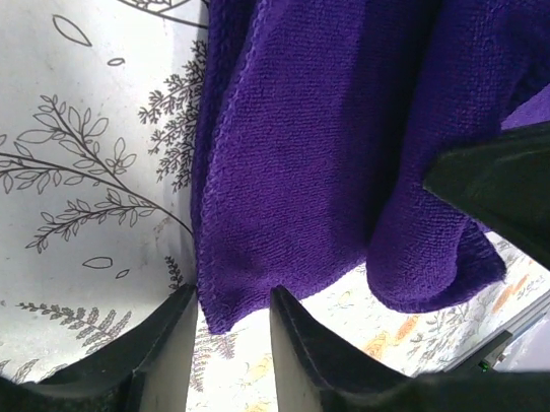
Whether the purple towel seen at 364,78 is to the gripper's right. Return a boolean.
Answer: true
The purple towel seen at 364,78 — depth? (Unit: inches)
Answer: 5.4 in
